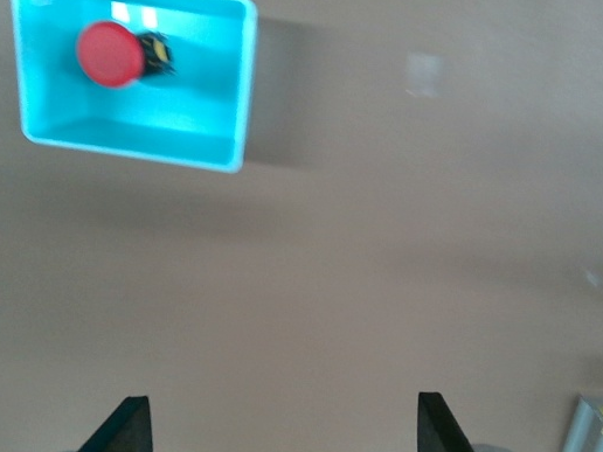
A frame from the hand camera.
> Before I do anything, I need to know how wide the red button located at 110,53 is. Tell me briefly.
roughly 3.9 centimetres
